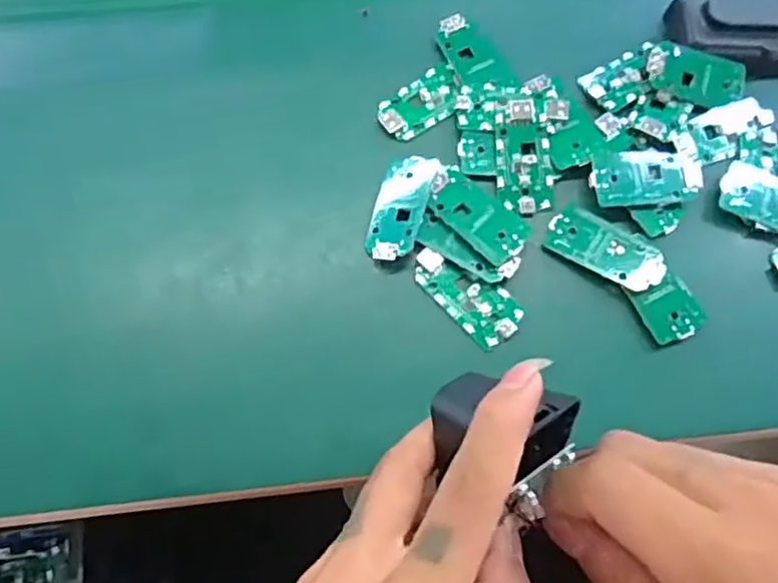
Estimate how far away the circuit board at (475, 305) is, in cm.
37.1
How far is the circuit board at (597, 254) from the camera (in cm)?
37.7
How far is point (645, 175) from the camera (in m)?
0.387
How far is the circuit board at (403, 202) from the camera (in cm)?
38.0
